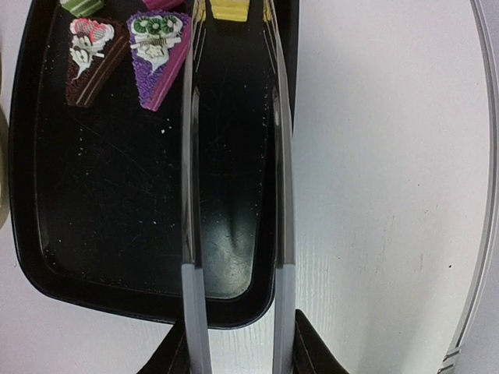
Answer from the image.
Compare the purple wedge cake seen at [156, 54] and the yellow cake seen at [231, 10]: which one is farther from the gripper's fingertips?
Answer: The yellow cake
Along the image's horizontal axis, which side of the brown wedge cake seen at [85, 58] do the jaws fall on?
Answer: Right
